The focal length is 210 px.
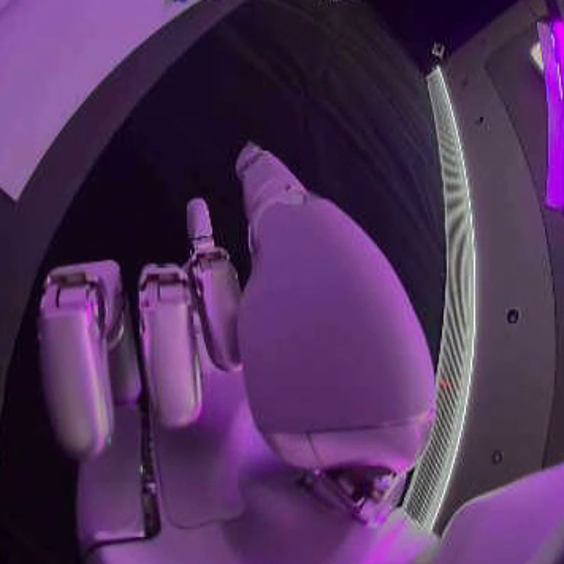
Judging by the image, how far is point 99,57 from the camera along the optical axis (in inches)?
3.78

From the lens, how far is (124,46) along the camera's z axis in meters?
0.116

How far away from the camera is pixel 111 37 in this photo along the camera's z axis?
0.308ft

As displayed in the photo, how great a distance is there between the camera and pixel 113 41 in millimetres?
99

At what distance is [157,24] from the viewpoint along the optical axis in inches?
5.38
